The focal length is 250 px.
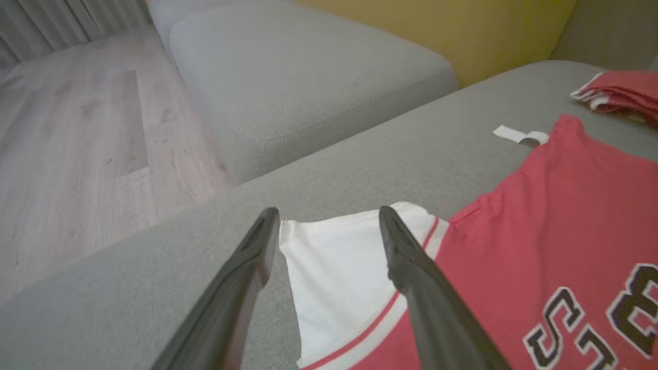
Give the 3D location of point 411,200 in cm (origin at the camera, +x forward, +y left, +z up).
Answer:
(25.6, -8.5, -0.4)

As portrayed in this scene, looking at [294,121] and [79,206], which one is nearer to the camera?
[294,121]

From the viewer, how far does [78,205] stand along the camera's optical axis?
32.59 inches

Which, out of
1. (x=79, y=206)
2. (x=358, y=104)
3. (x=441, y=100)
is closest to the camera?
(x=441, y=100)

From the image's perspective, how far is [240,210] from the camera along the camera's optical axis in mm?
281

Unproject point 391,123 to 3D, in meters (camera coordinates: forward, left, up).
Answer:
(0.378, -0.095, 0.110)

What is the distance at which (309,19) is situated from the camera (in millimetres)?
792

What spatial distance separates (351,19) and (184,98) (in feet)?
3.037

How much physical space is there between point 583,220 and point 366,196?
19.9 cm

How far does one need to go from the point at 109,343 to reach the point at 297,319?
15.9 cm

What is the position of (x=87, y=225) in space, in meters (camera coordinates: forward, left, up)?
(0.765, 0.766, -0.095)

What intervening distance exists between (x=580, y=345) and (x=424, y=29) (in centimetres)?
74.4

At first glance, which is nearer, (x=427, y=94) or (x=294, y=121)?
(x=294, y=121)

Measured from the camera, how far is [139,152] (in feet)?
3.272

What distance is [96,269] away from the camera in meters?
0.254

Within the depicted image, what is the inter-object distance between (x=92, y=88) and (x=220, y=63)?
151.7 cm

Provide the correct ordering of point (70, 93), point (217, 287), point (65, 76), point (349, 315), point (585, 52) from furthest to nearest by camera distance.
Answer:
point (65, 76) → point (70, 93) → point (585, 52) → point (349, 315) → point (217, 287)

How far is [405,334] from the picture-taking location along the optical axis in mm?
173

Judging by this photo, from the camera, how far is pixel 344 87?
19.35 inches

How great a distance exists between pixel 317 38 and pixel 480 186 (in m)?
0.595

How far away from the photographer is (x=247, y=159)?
1.491 feet

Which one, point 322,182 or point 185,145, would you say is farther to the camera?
point 185,145

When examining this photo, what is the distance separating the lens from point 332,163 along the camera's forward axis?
1.043 ft
